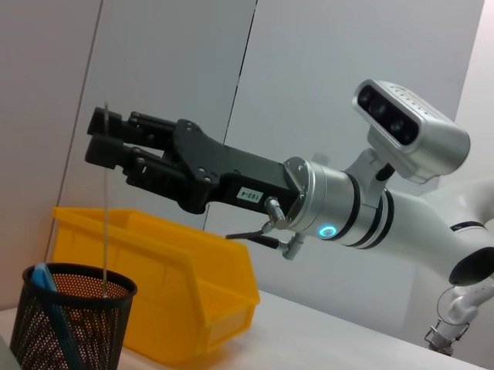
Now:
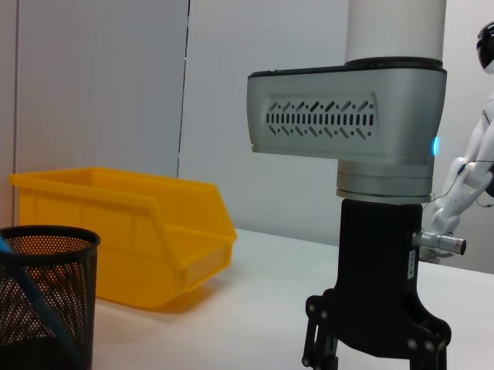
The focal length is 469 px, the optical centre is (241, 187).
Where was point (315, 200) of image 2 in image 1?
[340, 272]
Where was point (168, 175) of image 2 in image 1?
[197, 225]
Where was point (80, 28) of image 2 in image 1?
[142, 79]
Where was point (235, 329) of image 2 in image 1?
out of view
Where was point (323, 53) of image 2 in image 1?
[365, 130]
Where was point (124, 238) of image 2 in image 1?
[153, 287]
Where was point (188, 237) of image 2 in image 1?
[213, 293]
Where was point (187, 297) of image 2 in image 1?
[203, 356]
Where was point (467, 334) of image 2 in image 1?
out of view
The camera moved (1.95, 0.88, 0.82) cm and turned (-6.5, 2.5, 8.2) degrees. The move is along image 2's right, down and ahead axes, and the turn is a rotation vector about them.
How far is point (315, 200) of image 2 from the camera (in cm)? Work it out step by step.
In image 1: (340, 272)
Lens distortion: small
Corrected for the turn = (340, 272) rotated by (6.5, -2.5, -8.2) degrees = (325, 204)
Parallax in x = 325 − 315 = 10 px
Pixels from centre = 325 − 241 = 84 px
Depth = (focal length × move right − pixels from centre × move ahead) ÷ parallax = (469 × 1.95 − 84 × 0.82) ÷ 10 = (914.55 − 68.88) ÷ 10 = 845.67 ÷ 10 = 84.6 cm
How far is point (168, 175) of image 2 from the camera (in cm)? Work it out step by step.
In image 1: (197, 225)
Lens distortion: small
Corrected for the turn = (197, 225) rotated by (6.5, -2.5, -8.2) degrees = (179, 179)
Parallax in x = 179 − 168 = 11 px
Pixels from centre = 179 − 241 = -62 px
Depth = (focal length × move right − pixels from centre × move ahead) ÷ parallax = (469 × 1.95 − (-62) × 0.82) ÷ 11 = (914.55 − (-50.84)) ÷ 11 = 965.39 ÷ 11 = 87.8 cm
